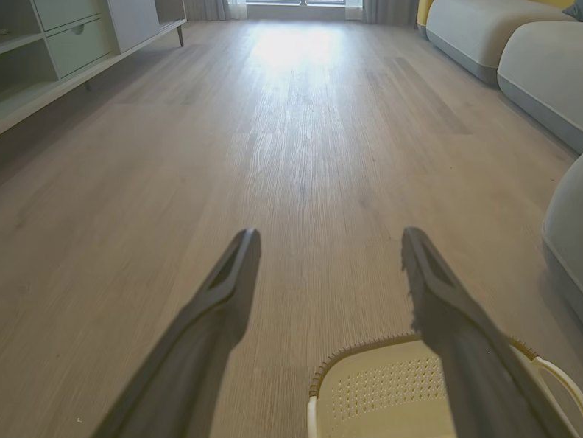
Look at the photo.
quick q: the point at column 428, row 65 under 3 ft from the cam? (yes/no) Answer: no
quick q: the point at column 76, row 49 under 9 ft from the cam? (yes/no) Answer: yes
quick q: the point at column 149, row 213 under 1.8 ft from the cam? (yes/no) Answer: no
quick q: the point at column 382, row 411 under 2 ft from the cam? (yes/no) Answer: yes
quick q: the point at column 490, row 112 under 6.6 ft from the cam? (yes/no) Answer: yes
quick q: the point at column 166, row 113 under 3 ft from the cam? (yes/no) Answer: no
